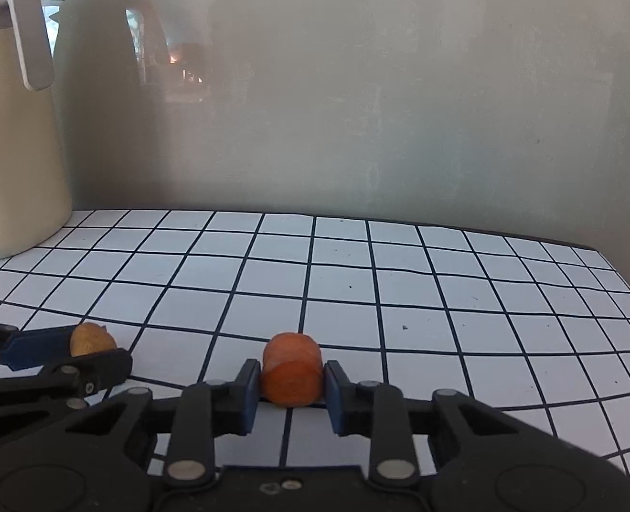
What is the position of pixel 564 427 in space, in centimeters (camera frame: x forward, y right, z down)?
(14.0, 13.6, 8.7)

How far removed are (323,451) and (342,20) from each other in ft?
1.063

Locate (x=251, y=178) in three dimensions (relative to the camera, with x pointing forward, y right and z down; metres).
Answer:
(0.350, -0.062, -0.079)

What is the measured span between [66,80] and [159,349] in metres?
0.338

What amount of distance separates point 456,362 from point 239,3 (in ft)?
1.102

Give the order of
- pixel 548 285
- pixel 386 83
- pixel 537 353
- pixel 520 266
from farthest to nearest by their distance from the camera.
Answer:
pixel 386 83, pixel 520 266, pixel 548 285, pixel 537 353

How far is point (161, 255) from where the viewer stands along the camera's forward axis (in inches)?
10.09

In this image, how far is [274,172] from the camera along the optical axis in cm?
34.6

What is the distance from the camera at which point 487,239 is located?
1.012ft

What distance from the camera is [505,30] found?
255 millimetres

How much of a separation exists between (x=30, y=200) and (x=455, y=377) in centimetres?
35.9

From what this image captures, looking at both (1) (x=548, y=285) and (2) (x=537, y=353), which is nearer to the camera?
(2) (x=537, y=353)

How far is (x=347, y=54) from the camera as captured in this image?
0.940ft

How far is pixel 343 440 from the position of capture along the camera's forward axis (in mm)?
140

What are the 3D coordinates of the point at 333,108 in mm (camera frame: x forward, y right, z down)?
(313, 19, -137)

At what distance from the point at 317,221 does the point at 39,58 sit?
0.277m

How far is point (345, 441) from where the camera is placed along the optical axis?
140 mm

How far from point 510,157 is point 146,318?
1.168ft

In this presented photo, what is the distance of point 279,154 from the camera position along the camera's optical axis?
0.338 metres

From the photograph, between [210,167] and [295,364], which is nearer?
[295,364]

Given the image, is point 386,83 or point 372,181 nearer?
point 386,83

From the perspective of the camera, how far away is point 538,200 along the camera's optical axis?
0.338 metres

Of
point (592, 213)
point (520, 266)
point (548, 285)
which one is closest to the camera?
point (548, 285)
